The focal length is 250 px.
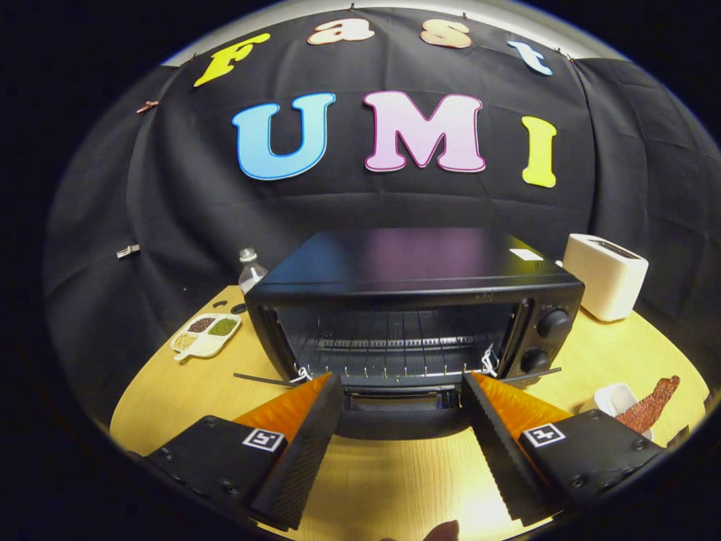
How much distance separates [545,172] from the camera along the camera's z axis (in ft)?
1.979

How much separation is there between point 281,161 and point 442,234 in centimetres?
57.7

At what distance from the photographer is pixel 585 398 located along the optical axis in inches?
7.64

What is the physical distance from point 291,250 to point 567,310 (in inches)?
29.77

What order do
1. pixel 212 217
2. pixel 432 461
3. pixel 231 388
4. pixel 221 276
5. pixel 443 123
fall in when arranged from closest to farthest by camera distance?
pixel 432 461
pixel 231 388
pixel 443 123
pixel 212 217
pixel 221 276

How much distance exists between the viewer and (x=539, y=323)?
193 mm

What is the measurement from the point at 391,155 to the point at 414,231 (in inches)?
16.17

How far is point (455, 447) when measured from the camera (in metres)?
0.199

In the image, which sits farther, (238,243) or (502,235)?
(238,243)

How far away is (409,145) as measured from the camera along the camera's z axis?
0.624m

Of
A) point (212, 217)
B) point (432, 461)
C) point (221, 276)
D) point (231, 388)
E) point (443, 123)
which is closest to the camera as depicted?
point (432, 461)

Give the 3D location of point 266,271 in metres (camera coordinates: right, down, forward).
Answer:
(-0.170, 0.001, 0.420)

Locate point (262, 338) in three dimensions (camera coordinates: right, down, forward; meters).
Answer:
(-0.112, 0.085, 0.251)

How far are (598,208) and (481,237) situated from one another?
0.842 meters

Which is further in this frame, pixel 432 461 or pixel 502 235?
pixel 502 235

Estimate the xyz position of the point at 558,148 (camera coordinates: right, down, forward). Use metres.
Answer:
(0.672, -0.523, 0.551)

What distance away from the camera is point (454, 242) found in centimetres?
31.6

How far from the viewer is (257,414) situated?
0.090 m

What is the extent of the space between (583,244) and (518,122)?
1.733 feet

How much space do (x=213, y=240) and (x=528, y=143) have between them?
44.61 inches

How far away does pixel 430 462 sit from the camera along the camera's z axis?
18.7 centimetres

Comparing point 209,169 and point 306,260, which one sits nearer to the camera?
point 306,260

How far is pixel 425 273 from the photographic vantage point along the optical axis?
0.233 metres
